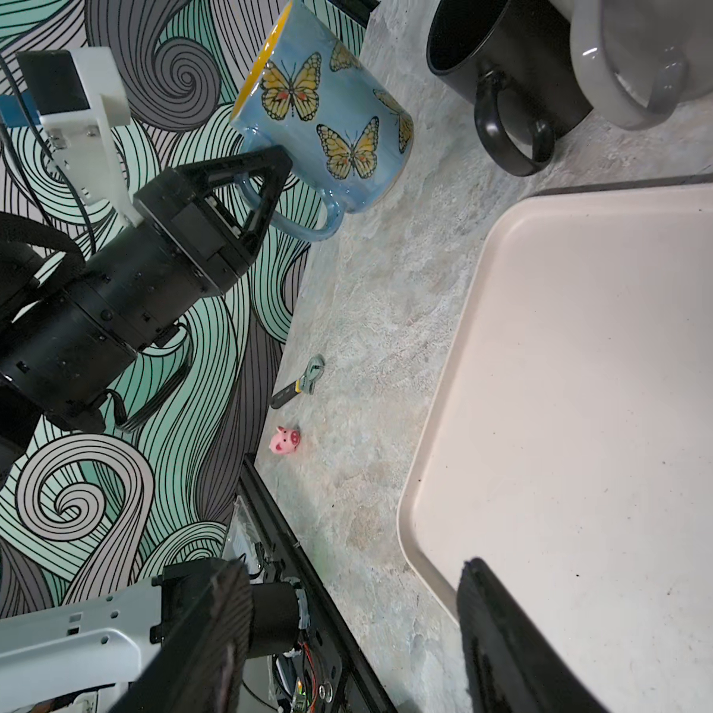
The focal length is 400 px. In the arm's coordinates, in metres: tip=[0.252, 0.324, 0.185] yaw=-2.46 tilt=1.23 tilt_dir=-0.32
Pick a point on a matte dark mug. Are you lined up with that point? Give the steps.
Matte dark mug: at (499, 43)
Where the gripper would land if lowered straight down: (672, 576)
Offset right in the image ≈ 0.025 m, ignoring height (the point only appears left of the landing spot because of the viewpoint)
Offset up in the image ≈ 0.258 m
Image right, in the arm's axes = (cos(yaw), sin(yaw)) = (cos(-2.46), sin(-2.46)) = (-0.777, -0.630)
Image up, in the arm's axes = (-sin(yaw), cos(yaw)) = (0.630, -0.777)
Move = offset right · image right + offset up · image up = 0.025 · (-0.777, -0.630) + 0.258 · (0.630, -0.777) = (0.143, -0.216) m
Goal = tip + move = (0.252, 0.324) + (0.143, -0.216) = (0.395, 0.108) m
Length of the move = √(0.143² + (-0.216)²) = 0.259 m
Lined up (within 0.02 m)? 0.259 ≥ 0.02, so no
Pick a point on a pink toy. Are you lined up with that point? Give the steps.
Pink toy: at (285, 441)
Where the gripper would land if lowered straight down: (672, 576)
Offset right in the image ≈ -0.393 m
Offset up in the image ≈ 0.138 m
Image right, in the arm's axes = (cos(yaw), sin(yaw)) = (cos(-2.46), sin(-2.46)) = (-0.777, -0.630)
Image up, in the arm's axes = (-sin(yaw), cos(yaw)) = (0.630, -0.777)
Move = offset right · image right + offset up · image up = -0.393 · (-0.777, -0.630) + 0.138 · (0.630, -0.777) = (0.392, 0.140) m
Goal = tip + move = (0.252, 0.324) + (0.392, 0.140) = (0.644, 0.464) m
Length of the move = √(0.392² + 0.140²) = 0.416 m
Lined up (within 0.02 m)? 0.416 ≥ 0.02, so no
